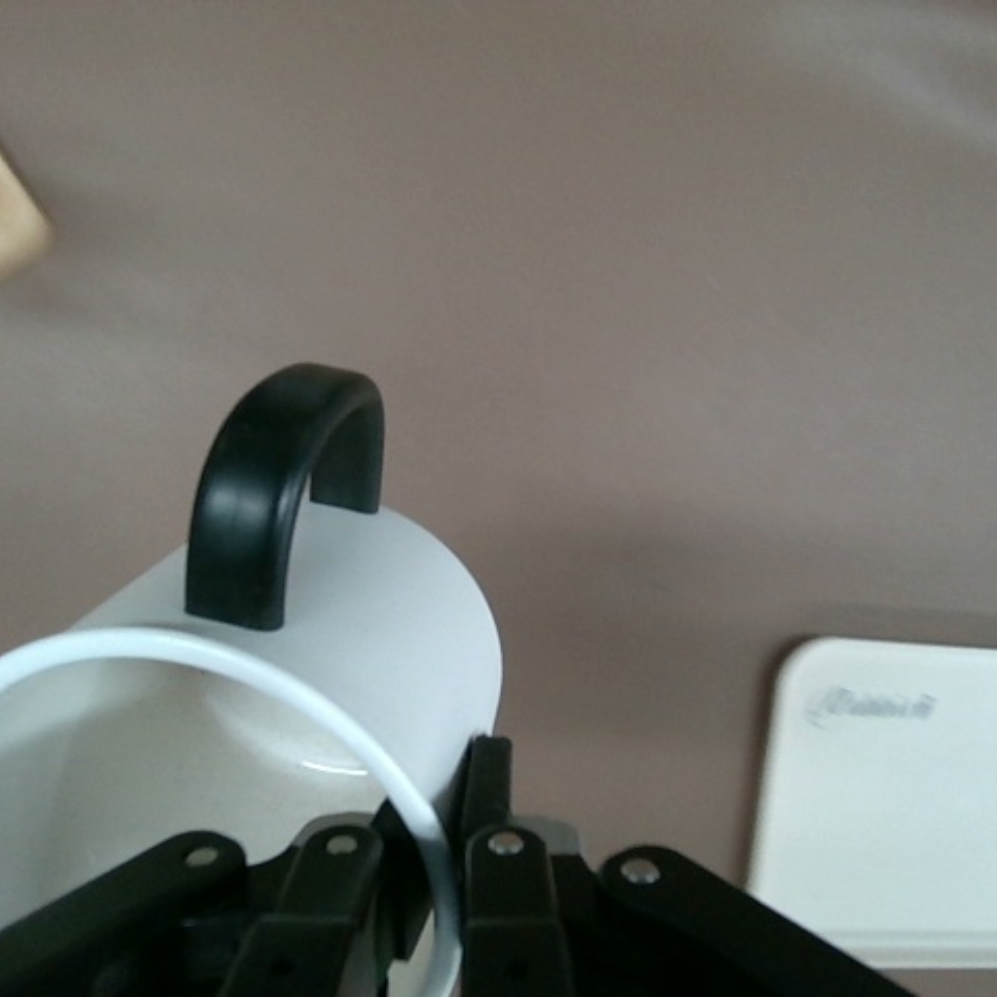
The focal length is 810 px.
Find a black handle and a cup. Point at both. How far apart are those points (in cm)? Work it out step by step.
Black handle: at (314, 420), depth ≈ 13.8 cm
Cup: at (318, 680), depth ≈ 12.7 cm
Offset in the image plane ≈ 4.2 cm
Depth offset = 13.8 − 12.7 = 1.1 cm
Straight-line distance = √(offset in the image plane² + depth offset²) = √(4.2² + 1.1²) = 4.3 cm
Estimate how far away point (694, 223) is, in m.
0.487
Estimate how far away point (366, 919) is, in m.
0.097
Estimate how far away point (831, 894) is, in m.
0.530
